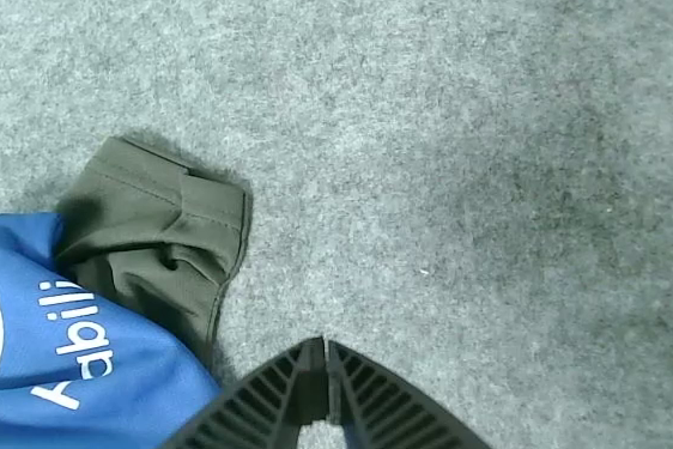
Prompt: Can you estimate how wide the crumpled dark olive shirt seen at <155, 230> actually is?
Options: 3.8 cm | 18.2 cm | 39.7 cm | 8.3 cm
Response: 8.3 cm

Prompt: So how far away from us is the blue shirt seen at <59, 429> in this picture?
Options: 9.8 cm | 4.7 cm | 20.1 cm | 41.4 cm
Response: 20.1 cm

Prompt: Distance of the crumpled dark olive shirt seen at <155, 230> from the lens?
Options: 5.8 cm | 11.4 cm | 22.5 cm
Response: 22.5 cm

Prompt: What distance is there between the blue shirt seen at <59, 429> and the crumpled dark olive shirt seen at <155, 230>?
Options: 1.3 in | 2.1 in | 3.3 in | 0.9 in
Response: 3.3 in

